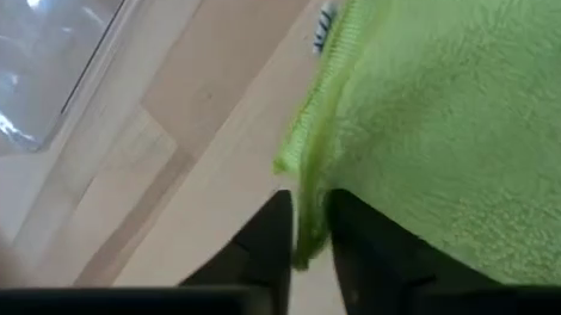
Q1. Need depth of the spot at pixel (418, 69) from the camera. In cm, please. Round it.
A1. About 13 centimeters from the camera.

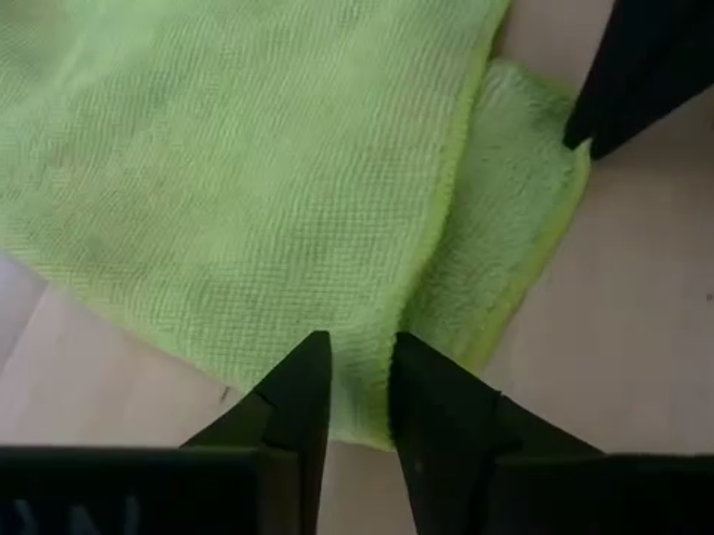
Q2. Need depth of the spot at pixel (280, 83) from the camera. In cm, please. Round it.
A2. About 16 centimeters from the camera.

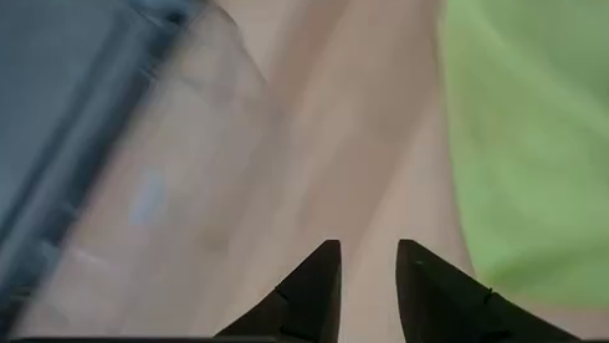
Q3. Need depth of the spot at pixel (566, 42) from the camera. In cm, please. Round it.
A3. About 27 centimeters from the camera.

